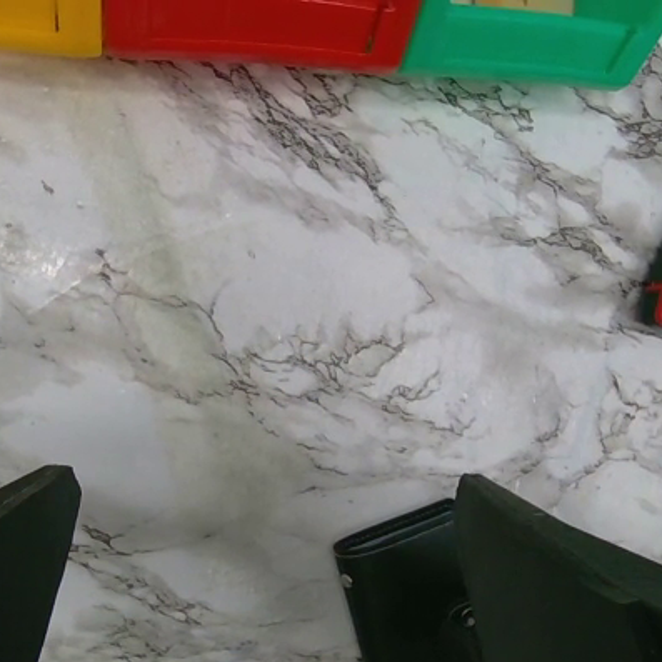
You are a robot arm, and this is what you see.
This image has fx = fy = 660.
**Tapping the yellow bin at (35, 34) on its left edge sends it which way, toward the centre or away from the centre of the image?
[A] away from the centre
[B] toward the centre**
[B] toward the centre

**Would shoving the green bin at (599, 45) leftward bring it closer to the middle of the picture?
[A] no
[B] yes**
[B] yes

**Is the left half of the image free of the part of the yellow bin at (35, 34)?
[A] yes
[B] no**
[B] no

